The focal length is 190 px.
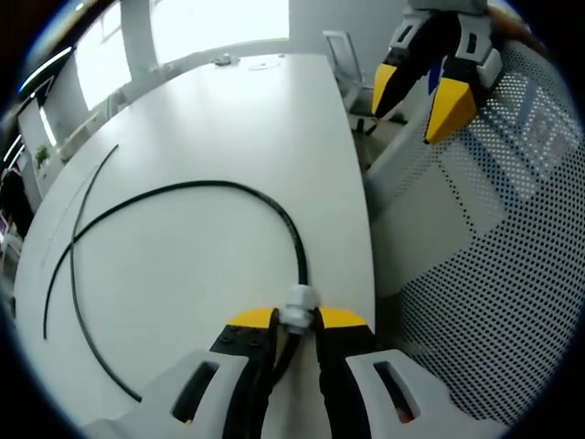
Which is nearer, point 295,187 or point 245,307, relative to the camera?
point 245,307

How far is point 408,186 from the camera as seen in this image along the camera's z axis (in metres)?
0.154

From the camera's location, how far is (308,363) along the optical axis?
0.101m

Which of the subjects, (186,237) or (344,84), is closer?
(186,237)

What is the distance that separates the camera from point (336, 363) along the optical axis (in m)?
0.055

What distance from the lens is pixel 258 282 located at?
13.5 centimetres

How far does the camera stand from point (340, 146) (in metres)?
0.238

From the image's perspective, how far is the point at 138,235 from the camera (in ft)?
0.517

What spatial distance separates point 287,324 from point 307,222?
8.8 cm

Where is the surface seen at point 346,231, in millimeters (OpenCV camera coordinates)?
(43, 8, 161)

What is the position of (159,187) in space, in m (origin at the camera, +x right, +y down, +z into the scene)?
(-0.167, -0.041, 0.192)

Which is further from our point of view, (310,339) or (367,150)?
(367,150)

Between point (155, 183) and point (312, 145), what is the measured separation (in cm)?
21.5

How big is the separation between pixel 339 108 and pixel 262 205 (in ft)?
0.916

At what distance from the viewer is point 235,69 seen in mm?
710

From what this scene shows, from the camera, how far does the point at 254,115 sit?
0.304 meters

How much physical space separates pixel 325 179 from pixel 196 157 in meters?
0.177

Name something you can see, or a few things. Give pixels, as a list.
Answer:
- thin black cable [210, 184]
